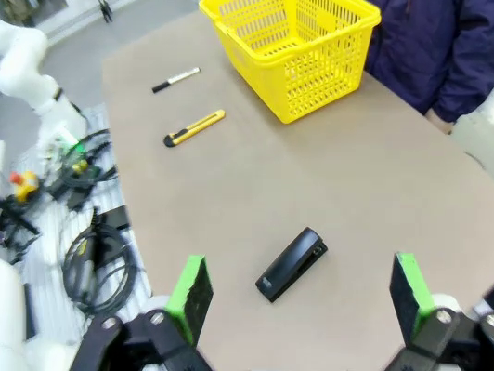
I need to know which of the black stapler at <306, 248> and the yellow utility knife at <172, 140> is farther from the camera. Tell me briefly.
It would be the yellow utility knife.
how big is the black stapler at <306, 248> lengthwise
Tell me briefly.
Maybe 11.2 cm.
